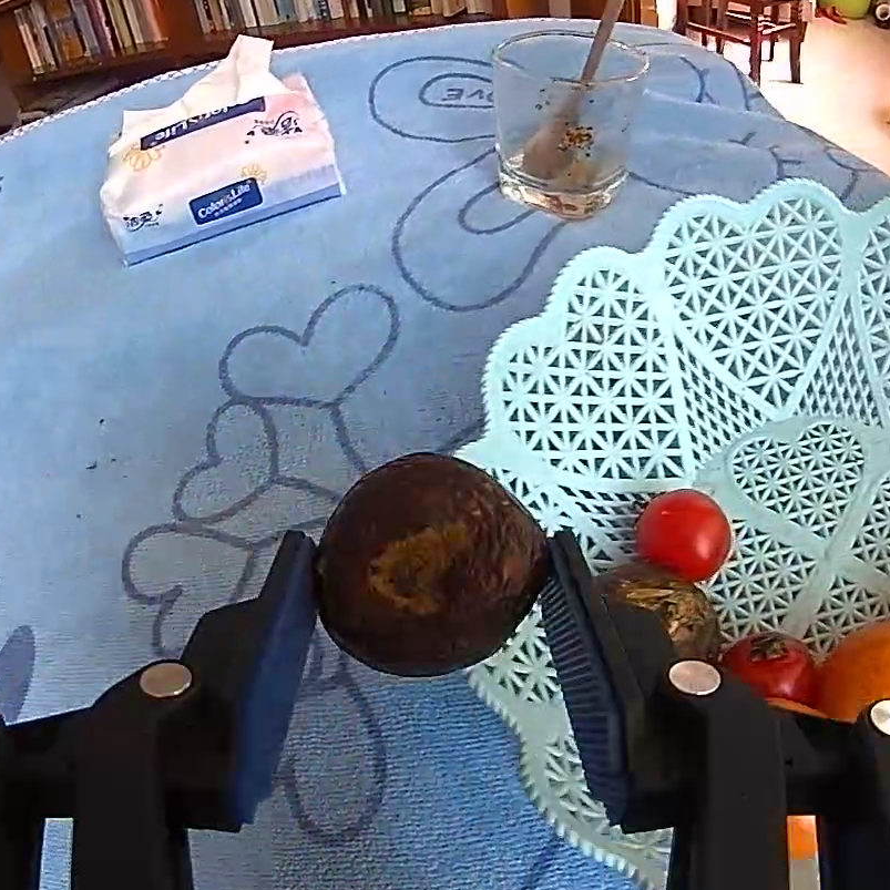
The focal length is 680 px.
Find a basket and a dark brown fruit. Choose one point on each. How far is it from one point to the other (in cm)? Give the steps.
Basket: pixel (877, 387), depth ≈ 19.4 cm
Dark brown fruit: pixel (433, 562), depth ≈ 10.7 cm
Gap in the image plane ≈ 15.4 cm
Depth gap = 19.4 − 10.7 = 8.7 cm
Distance = √(gap in the image plane² + depth gap²) = √(15.4² + 8.7²) = 17.7 cm
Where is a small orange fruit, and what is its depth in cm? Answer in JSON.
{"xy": [877, 662], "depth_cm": 12.1}
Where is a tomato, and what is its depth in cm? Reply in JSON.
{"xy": [681, 532], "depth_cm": 17.0}
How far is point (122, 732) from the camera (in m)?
0.064
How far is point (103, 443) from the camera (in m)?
0.257
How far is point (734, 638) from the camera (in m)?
0.167
